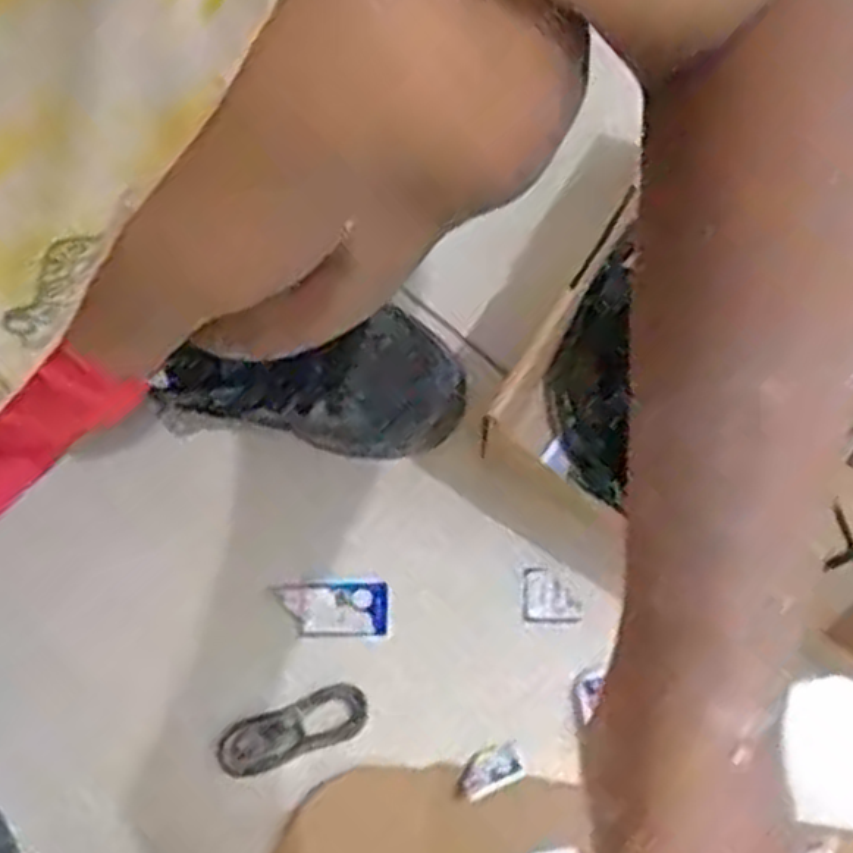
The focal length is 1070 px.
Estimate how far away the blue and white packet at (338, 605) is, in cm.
68.0
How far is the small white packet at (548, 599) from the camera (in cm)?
68.0
